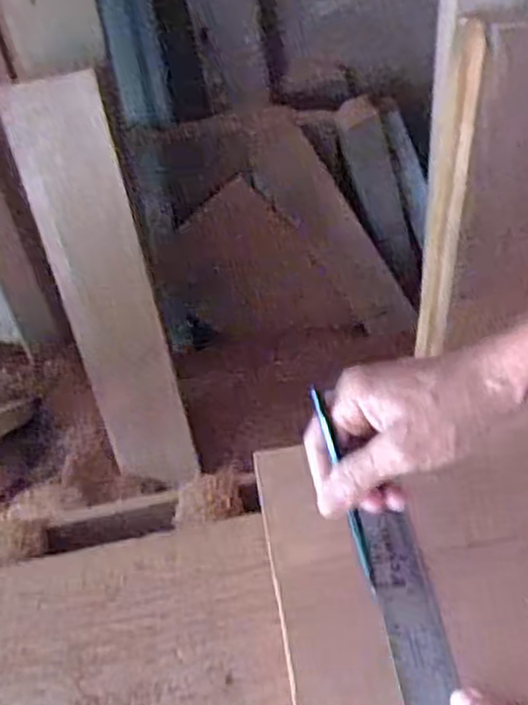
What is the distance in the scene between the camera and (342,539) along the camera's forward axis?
48.7cm

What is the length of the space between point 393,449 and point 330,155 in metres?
0.960

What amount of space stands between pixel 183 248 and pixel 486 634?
1002mm

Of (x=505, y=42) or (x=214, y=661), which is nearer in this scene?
(x=214, y=661)

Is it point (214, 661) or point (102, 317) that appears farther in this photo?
point (102, 317)

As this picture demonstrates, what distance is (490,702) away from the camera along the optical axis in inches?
15.36

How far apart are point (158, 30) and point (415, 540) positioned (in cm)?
88.8

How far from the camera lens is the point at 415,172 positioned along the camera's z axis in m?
1.328

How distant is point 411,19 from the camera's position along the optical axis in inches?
46.87

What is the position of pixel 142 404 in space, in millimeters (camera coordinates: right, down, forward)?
(-187, 81, 1128)

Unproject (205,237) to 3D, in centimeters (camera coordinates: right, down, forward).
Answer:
(-10.5, -20.7, 133.4)

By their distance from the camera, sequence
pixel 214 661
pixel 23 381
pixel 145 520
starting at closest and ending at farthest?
pixel 214 661
pixel 145 520
pixel 23 381

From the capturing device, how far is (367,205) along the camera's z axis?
136.7cm

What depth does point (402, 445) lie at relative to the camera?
0.412 metres

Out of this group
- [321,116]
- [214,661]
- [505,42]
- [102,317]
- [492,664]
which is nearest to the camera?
[492,664]

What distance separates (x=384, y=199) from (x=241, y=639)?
1.023 metres

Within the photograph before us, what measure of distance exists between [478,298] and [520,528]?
746 millimetres

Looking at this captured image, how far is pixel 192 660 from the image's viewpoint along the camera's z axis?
1.553 ft

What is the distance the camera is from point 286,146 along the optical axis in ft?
4.121

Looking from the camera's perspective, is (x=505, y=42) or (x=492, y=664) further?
(x=505, y=42)

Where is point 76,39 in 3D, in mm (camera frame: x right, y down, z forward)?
(-264, -439, 1064)

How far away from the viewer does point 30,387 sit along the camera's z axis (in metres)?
1.387

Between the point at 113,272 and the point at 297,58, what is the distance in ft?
1.587
